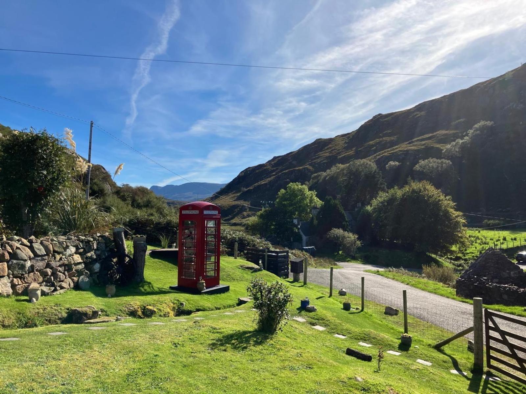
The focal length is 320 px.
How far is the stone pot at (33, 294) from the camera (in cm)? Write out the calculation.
Edge pixels: (33, 285), (33, 302)
True size ≈ 39.1 cm
Size in pixels = 302 - 285 = 17 px
Distance = focal length · true size / size in pixels = 320 · 39.1 / 17 = 736.0 cm
